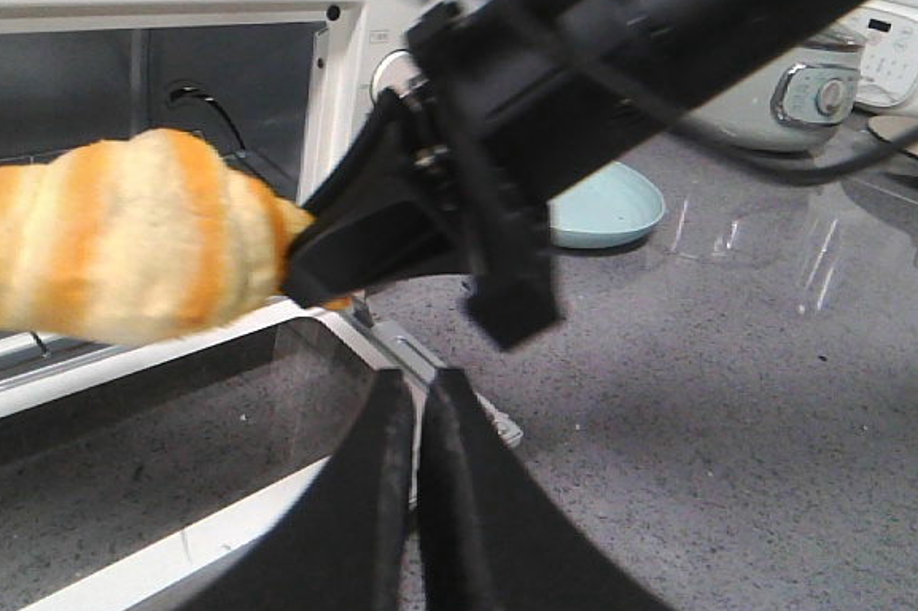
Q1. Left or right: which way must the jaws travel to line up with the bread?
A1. Left, I think.

